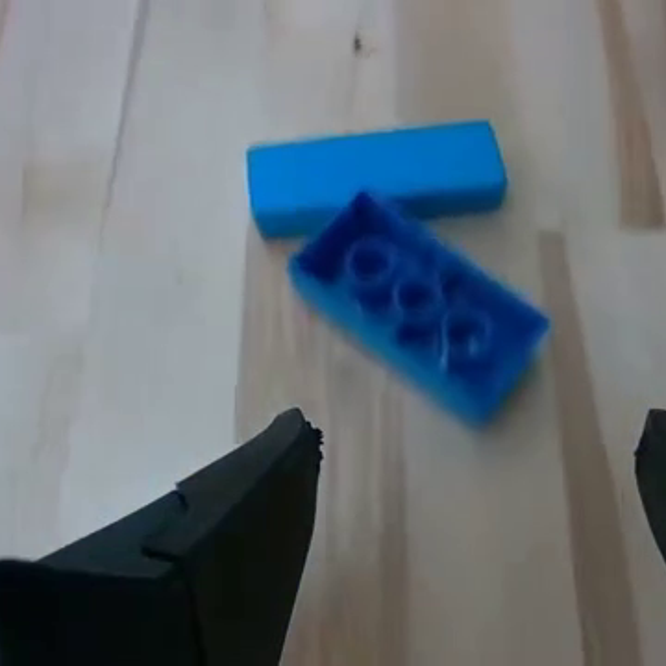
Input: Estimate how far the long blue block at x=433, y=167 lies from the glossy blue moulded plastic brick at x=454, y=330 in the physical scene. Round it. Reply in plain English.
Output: Roughly 2 in in a straight line.
